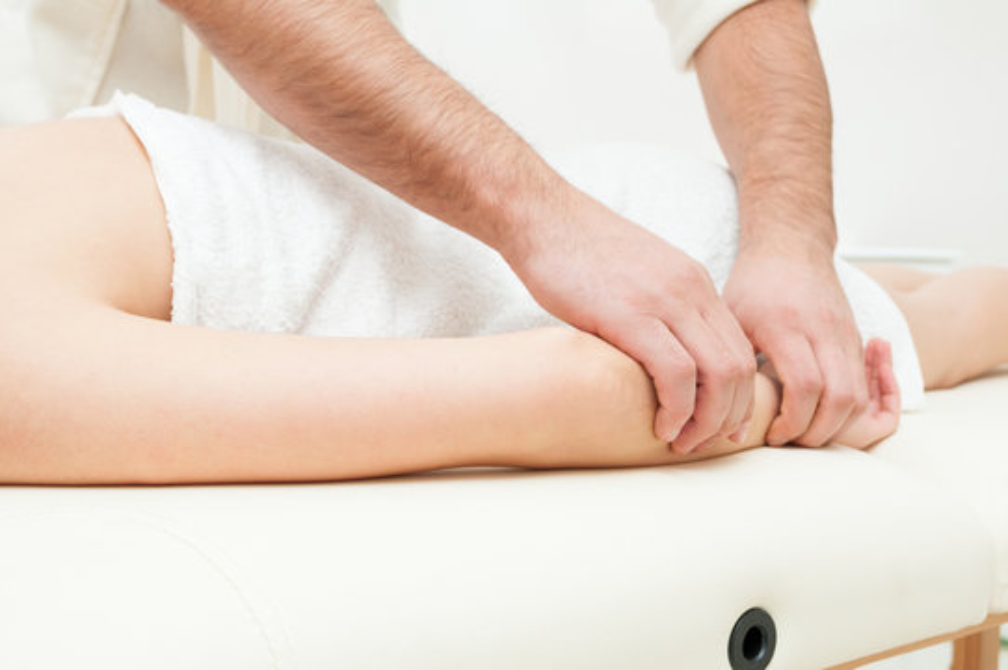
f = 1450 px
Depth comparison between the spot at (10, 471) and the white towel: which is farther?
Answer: Of the spot at (10, 471) and the white towel, the one with the larger depth is the white towel.
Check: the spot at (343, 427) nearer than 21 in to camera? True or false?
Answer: False
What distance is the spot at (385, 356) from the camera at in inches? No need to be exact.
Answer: The distance from the camera to the spot at (385, 356) is 42 in.
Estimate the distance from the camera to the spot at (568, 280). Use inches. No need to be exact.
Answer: The spot at (568, 280) sits 47 in from the camera.
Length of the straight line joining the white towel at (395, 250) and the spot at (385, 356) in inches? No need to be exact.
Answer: The segment joining the white towel at (395, 250) and the spot at (385, 356) has a length of 9 in.
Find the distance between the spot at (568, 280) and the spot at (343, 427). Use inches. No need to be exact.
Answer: A straight line from the spot at (568, 280) to the spot at (343, 427) would be 10 in long.
